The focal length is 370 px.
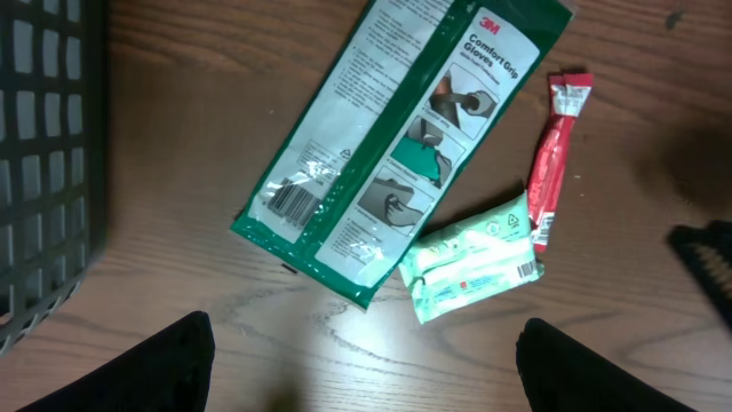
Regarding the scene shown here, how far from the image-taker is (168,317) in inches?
13.50

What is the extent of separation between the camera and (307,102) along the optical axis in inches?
11.97

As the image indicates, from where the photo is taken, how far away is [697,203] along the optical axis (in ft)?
1.113

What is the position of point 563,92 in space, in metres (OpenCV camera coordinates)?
(0.156, -0.091, 0.296)

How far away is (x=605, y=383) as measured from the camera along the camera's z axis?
62 mm

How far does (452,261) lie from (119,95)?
0.306 meters

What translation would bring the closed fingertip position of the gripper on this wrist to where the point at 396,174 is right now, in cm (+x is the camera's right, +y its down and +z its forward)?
(2.3, -5.9, 20.2)

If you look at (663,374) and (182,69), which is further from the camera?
(663,374)

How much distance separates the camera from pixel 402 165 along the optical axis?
0.296 meters

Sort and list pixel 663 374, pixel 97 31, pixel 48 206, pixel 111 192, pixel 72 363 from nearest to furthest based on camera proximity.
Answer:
pixel 48 206 → pixel 97 31 → pixel 111 192 → pixel 72 363 → pixel 663 374

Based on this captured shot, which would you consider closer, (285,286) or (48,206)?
(48,206)

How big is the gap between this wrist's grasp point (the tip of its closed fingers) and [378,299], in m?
0.258

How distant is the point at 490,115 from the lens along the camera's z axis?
0.295 m

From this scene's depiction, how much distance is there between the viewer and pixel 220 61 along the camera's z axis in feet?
0.965

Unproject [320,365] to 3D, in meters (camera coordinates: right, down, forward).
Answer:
(-0.047, 0.156, 0.361)

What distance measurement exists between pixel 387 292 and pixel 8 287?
0.264 m

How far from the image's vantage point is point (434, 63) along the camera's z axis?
11.22 inches

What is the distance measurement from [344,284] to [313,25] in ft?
0.703

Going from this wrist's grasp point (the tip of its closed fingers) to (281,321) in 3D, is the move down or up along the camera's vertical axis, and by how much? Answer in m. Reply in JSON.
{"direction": "down", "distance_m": 0.074}

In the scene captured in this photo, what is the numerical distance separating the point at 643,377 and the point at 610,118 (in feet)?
0.889

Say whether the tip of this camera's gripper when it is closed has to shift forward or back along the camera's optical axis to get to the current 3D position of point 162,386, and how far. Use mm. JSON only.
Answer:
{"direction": "back", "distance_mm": 22}

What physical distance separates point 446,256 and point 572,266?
0.130 meters

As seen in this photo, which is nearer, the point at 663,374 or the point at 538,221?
the point at 538,221

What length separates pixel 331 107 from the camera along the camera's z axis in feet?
0.972

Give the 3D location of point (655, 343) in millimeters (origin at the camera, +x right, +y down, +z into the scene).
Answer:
(290, 140, 372)

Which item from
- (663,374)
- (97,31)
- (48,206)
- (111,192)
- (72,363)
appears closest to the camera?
(48,206)

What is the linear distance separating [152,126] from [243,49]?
0.321ft
